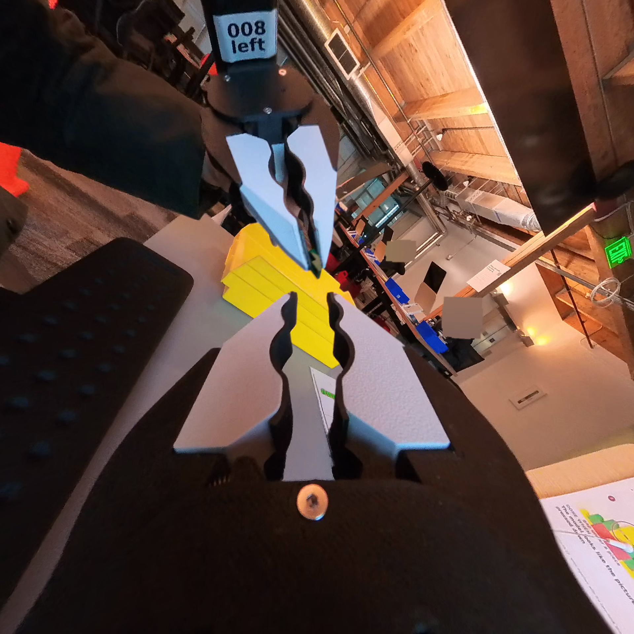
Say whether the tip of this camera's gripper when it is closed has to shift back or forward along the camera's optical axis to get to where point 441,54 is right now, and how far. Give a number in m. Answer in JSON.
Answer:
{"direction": "forward", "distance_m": 3.842}

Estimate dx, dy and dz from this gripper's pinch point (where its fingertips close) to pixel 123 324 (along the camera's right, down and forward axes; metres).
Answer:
(-0.174, 0.020, 0.088)

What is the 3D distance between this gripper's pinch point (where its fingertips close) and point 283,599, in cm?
12.6

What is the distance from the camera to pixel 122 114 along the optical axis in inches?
9.41

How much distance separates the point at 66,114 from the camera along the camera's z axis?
0.234 meters

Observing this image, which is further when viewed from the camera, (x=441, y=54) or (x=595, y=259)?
(x=441, y=54)

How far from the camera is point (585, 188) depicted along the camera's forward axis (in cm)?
277.1

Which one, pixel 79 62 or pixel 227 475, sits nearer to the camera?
pixel 227 475

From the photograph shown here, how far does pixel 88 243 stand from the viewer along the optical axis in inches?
47.78

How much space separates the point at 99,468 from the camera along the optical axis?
180mm

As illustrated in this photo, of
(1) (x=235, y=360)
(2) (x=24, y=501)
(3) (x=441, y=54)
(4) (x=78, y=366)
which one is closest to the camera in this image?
(1) (x=235, y=360)

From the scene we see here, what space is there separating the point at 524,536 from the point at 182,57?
534.0cm

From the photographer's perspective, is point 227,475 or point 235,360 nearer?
point 227,475

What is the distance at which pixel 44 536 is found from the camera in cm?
13.5

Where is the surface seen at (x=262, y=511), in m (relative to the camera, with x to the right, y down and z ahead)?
(-0.010, 0.036, 0.049)

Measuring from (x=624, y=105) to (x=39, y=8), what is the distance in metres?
4.045

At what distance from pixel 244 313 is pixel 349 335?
368mm

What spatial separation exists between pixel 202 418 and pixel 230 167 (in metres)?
0.150

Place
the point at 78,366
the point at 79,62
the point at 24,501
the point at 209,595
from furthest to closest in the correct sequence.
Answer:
1. the point at 79,62
2. the point at 78,366
3. the point at 24,501
4. the point at 209,595

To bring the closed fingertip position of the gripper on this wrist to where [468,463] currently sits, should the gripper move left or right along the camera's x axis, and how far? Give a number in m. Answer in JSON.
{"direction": "right", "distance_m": 0.036}

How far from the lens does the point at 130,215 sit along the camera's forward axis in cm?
156.7

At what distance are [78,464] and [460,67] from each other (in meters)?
5.732

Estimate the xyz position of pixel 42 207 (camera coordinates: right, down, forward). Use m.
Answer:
(-1.191, -0.473, 1.152)

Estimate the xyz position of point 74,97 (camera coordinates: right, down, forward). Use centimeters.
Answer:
(-20.9, -18.9, 23.0)

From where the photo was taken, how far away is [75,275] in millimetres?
240

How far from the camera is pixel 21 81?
0.713 feet

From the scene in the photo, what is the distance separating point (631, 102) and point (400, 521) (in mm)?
4129
